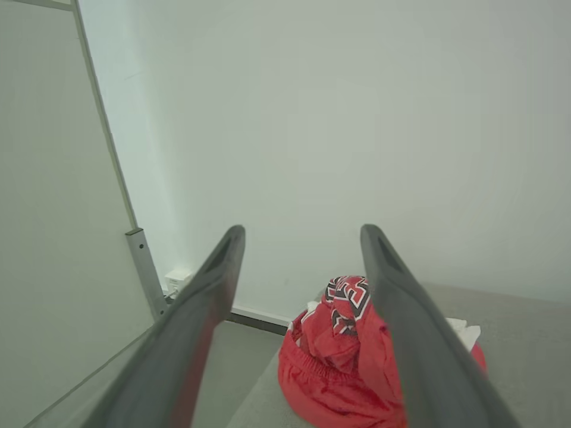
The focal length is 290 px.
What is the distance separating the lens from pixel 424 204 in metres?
0.562

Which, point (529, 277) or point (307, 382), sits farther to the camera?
point (529, 277)

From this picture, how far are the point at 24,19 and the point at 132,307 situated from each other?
2.288 ft

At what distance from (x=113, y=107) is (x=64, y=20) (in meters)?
0.193

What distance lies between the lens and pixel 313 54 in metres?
0.586

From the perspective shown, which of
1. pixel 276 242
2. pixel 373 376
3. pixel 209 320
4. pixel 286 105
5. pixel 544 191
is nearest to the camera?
pixel 209 320

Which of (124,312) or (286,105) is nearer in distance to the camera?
(286,105)

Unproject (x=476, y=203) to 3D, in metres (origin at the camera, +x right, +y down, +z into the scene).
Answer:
(0.358, -0.020, 0.520)

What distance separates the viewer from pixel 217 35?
669 millimetres

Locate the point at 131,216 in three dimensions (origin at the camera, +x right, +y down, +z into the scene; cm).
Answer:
(-41.8, 0.8, 79.5)

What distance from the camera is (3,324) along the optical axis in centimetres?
56.9

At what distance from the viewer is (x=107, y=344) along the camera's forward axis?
2.482 feet

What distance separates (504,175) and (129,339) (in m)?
0.986

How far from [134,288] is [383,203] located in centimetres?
70.8

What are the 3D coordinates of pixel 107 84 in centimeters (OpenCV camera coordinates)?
(-43.4, -31.8, 72.0)

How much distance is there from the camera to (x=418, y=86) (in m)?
0.519

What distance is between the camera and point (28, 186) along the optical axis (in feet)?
1.966

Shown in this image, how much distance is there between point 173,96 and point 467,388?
85.9 centimetres

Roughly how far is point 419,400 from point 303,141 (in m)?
0.620

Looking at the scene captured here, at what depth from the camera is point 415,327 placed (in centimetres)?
6.8

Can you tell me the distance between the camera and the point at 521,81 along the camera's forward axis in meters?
0.447

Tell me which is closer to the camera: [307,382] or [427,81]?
[307,382]

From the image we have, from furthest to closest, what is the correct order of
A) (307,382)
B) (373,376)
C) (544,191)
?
(544,191)
(307,382)
(373,376)
